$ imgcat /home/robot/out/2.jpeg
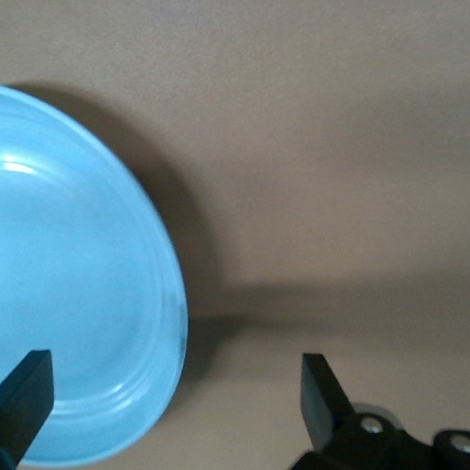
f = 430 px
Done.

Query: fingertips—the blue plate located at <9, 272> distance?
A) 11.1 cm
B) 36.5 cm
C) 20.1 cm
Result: A) 11.1 cm
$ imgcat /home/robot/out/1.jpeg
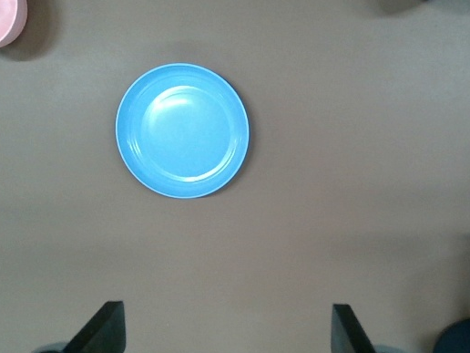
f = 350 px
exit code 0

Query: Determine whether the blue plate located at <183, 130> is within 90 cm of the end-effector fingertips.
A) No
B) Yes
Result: B) Yes
